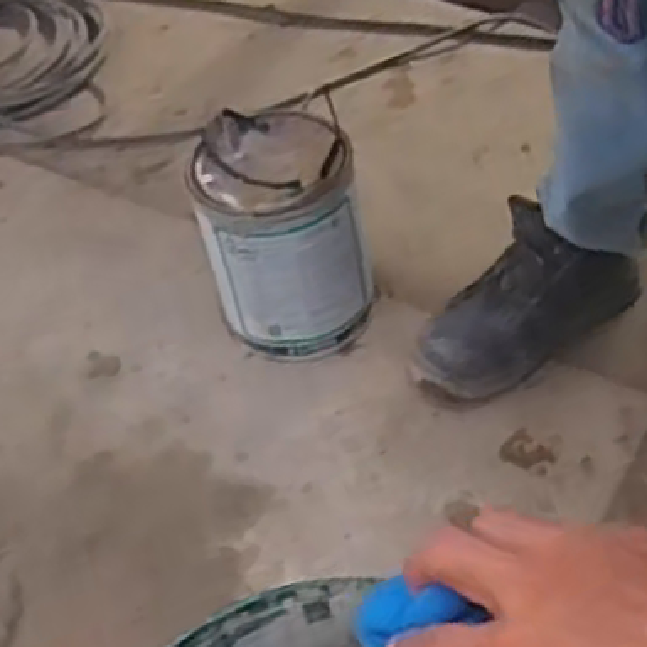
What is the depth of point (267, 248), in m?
1.097
